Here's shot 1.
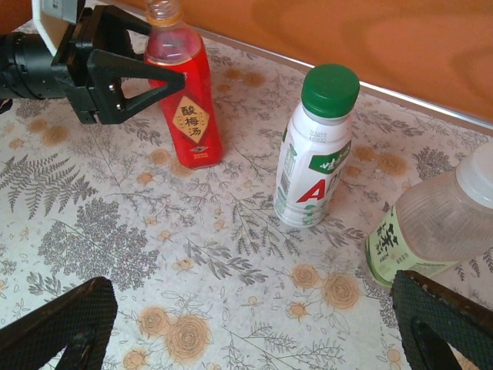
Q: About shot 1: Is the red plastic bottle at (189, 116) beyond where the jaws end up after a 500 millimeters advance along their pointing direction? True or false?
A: False.
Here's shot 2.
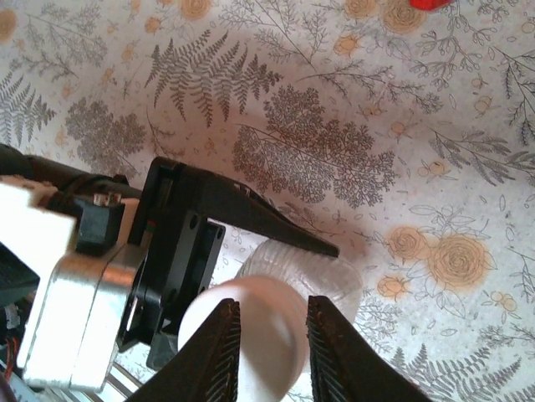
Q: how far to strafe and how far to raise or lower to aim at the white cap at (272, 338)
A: About 1 millimeter to the left and 6 millimeters down.
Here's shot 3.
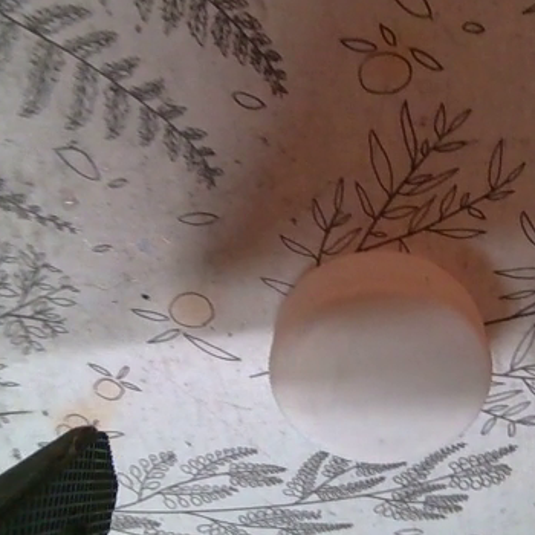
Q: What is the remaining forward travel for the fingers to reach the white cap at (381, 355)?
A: The white cap at (381, 355): 14 millimeters.
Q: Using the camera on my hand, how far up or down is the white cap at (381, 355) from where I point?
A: It's 9 millimeters up.
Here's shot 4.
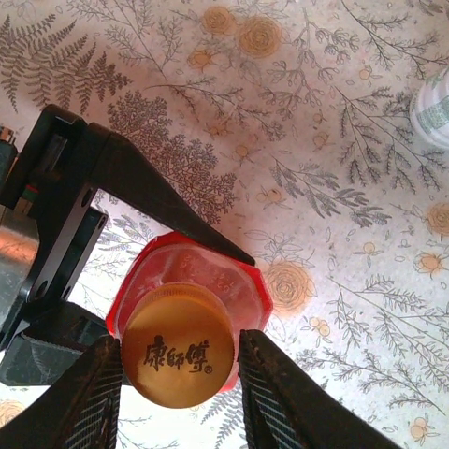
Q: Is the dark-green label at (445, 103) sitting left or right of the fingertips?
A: Hmm, right.
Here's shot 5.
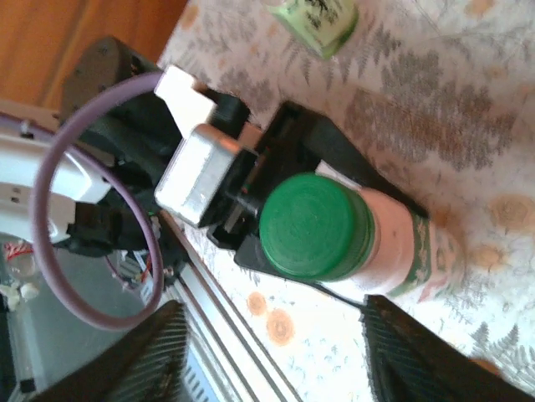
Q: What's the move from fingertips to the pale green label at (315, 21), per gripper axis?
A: 40 millimeters to the right, 87 millimeters up and 266 millimeters forward, gripper frame.
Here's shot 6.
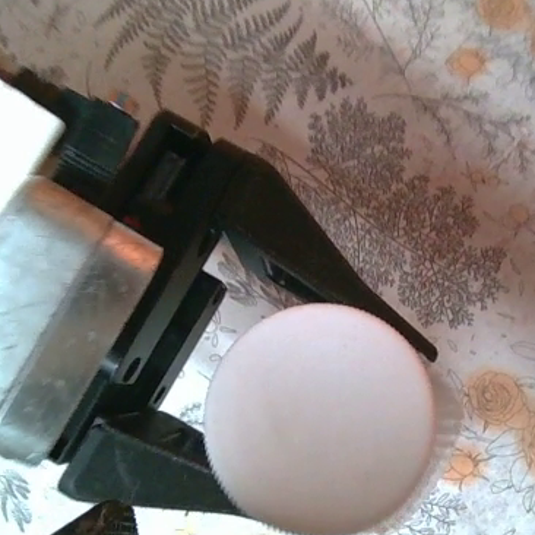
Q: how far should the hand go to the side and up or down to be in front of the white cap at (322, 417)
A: Slide 3 millimeters to the left and 19 millimeters up.
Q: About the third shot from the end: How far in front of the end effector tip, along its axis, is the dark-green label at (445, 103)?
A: Around 198 millimeters forward.
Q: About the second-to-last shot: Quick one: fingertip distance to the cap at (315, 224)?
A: Around 33 millimeters, I'd say.
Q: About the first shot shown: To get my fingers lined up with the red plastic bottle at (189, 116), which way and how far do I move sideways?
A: 68 millimeters to the left, roughly.
